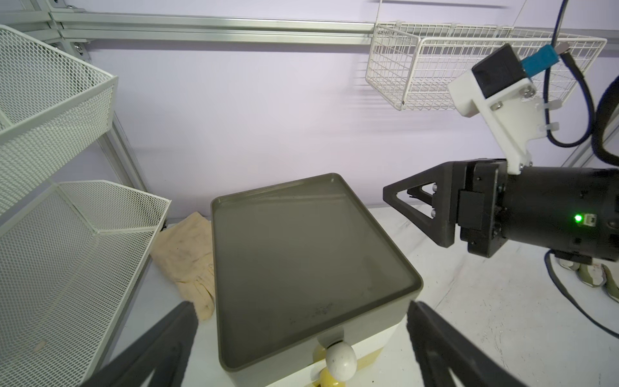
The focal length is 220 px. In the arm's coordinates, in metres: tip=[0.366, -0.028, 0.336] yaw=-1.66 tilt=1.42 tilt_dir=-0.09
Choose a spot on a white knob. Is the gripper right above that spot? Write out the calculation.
White knob: at (340, 356)
Going straight down, the gripper lands: below the picture
Offset right in the picture ≈ 0.035 m
Offset up in the picture ≈ 0.030 m
Picture right, in the arm's axes = (cos(yaw), sin(yaw)) = (cos(-1.66), sin(-1.66)) = (-0.089, -0.996)
Picture up, in the arm's axes = (-sin(yaw), cos(yaw)) = (0.996, -0.089)
Move = offset right * picture right + offset up * picture up = 0.035 * (-0.089, -0.996) + 0.030 * (0.996, -0.089) = (0.027, -0.038) m
Goal = tip + move = (0.366, -0.028) + (0.027, -0.038) = (0.393, -0.066) m
Length of the move = sqrt(0.027^2 + (-0.038)^2) = 0.047 m
Lined up (within 0.02 m)? 0.047 >= 0.02, so no
